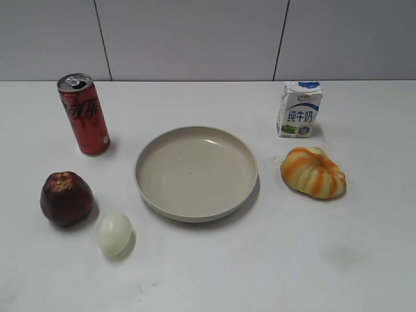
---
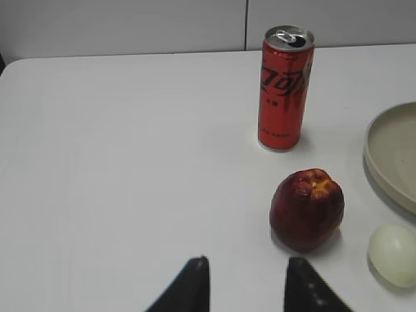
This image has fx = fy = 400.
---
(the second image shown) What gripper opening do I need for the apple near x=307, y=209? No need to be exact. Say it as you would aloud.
Seventy-four millimetres.
